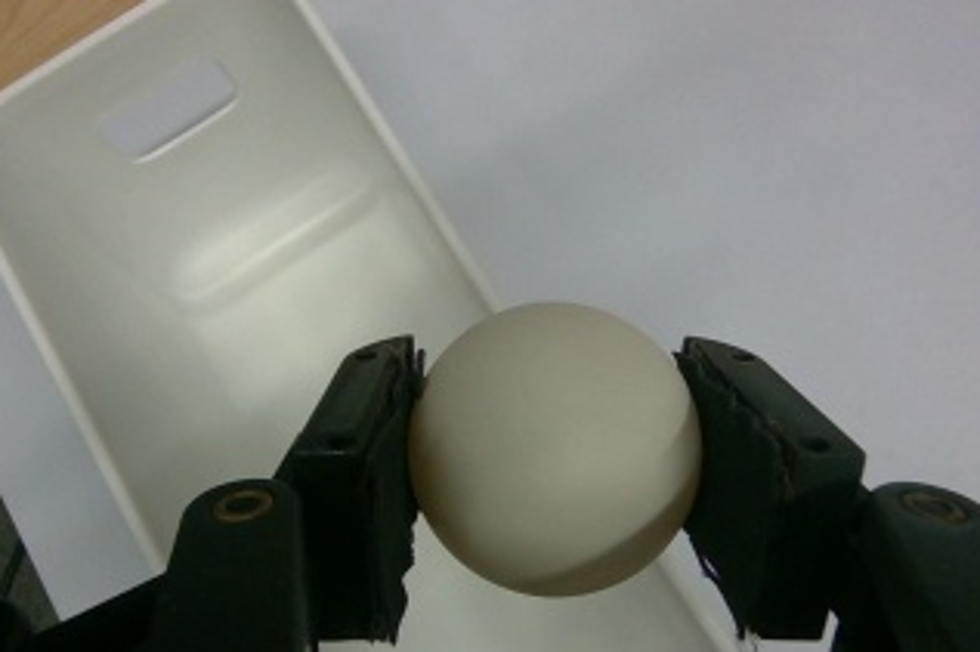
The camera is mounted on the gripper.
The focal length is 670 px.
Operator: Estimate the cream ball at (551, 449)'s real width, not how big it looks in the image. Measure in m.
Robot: 0.039 meters.
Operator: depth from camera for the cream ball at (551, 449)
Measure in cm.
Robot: 8.6 centimeters.
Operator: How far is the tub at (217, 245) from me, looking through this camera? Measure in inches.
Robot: 9.9 inches.
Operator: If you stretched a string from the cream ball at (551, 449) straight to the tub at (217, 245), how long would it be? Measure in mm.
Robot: 207 millimeters.
